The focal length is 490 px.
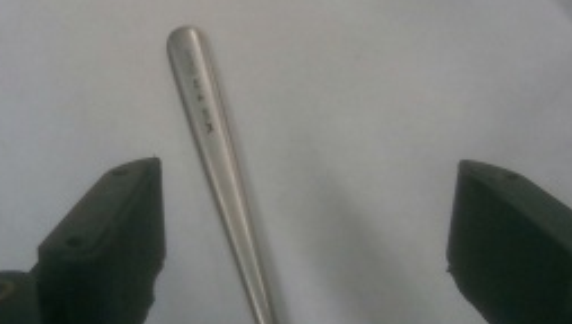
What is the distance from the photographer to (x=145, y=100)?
164 millimetres

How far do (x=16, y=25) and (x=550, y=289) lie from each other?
0.18 metres

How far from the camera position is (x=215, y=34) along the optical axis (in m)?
0.17

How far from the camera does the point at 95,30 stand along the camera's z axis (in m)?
0.17

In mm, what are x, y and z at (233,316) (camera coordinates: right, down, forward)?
(-17, 49, 155)

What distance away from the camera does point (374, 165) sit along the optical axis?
0.524ft

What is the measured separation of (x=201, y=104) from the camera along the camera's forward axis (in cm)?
16.2

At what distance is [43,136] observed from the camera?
0.16 m

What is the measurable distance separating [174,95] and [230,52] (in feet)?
0.08

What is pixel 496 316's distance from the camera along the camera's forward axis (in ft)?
0.28

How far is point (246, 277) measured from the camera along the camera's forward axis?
156mm

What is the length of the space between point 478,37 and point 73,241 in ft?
0.47

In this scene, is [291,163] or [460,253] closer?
[460,253]

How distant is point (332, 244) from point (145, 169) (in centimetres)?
7.9

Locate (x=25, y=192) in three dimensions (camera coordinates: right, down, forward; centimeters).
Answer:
(-8.8, 1.0, 16.2)

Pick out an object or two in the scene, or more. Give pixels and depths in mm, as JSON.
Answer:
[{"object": "fork handle", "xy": [226, 192], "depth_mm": 158}]
